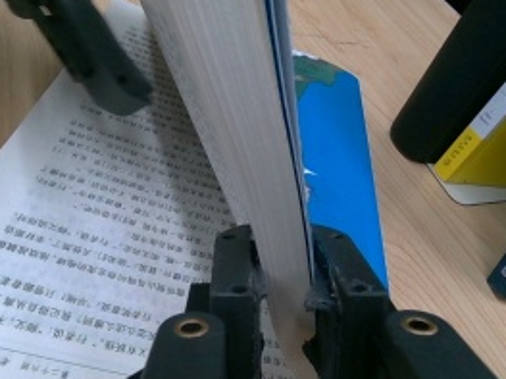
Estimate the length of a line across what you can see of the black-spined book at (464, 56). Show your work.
Real span ≈ 4.2 cm
Edge pixels: (446, 41), (499, 86)
Apparent span = sqrt((499 - 446)^2 + (86 - 41)^2) = 70 px
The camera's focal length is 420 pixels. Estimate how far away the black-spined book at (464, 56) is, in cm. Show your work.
Depth = focal length * real span / apparent span = 420 * 4.2 / 70 = 25.2 cm
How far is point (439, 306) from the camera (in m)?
0.22
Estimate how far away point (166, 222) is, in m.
0.18
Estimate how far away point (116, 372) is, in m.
0.12
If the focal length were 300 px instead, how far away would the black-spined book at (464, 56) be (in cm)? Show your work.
Depth = focal length * real span / apparent span = 300 * 4.2 / 70 = 18.0 cm
